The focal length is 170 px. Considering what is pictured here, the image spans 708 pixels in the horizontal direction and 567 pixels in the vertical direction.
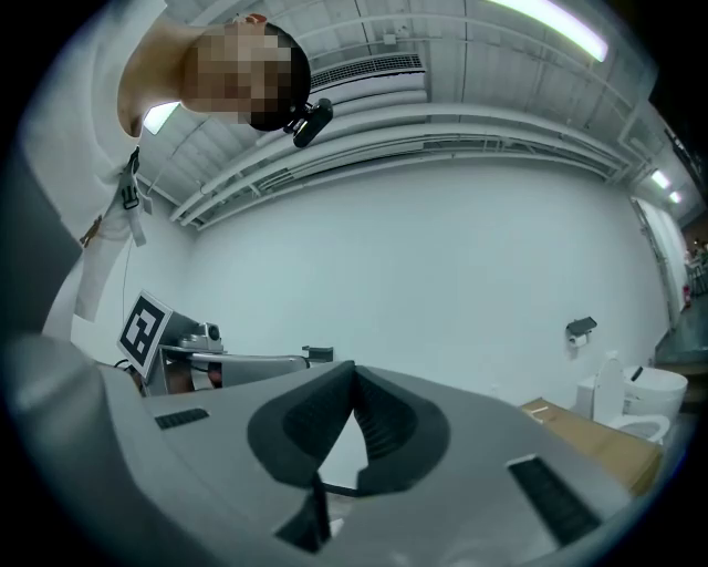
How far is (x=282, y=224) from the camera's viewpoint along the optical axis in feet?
4.750

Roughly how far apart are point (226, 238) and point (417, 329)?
2228 millimetres

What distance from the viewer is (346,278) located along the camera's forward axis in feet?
3.629

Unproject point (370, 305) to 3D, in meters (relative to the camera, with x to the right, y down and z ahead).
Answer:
(0.090, 0.156, 1.009)

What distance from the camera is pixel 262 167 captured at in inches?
49.39

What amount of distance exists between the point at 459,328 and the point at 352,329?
0.626 meters

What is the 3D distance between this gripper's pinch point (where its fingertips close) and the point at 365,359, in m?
0.915

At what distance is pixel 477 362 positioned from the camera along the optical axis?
73.5 centimetres

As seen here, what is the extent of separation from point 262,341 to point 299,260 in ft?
2.283

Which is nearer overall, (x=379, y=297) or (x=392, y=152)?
(x=379, y=297)

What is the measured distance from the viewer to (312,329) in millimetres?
1066

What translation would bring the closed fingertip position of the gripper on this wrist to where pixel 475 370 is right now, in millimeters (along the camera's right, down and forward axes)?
(661, 443, 620)

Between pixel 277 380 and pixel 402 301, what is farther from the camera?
pixel 402 301

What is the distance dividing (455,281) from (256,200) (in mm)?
2011

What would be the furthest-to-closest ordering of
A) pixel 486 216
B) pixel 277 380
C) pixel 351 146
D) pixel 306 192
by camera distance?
pixel 306 192 → pixel 351 146 → pixel 486 216 → pixel 277 380

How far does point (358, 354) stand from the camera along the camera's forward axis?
93.8 centimetres

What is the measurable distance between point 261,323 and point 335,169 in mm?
1496

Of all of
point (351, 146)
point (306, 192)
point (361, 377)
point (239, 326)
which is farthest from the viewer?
point (306, 192)

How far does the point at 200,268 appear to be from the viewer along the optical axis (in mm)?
1721

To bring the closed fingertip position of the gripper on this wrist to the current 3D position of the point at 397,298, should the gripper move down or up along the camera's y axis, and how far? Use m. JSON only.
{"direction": "down", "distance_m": 0.059}

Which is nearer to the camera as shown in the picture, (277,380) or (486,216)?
(277,380)

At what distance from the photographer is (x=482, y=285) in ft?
2.779

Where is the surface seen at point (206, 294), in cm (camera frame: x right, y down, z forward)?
(-171.8, 16.6, 153.7)

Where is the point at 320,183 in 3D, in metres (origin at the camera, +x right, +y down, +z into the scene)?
(-0.343, -0.944, 1.479)

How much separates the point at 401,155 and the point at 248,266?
173.4 cm

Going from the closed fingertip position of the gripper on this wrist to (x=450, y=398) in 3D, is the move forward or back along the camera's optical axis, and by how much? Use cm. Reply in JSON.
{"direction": "back", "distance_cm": 5.1}

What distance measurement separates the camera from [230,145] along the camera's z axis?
3.921ft
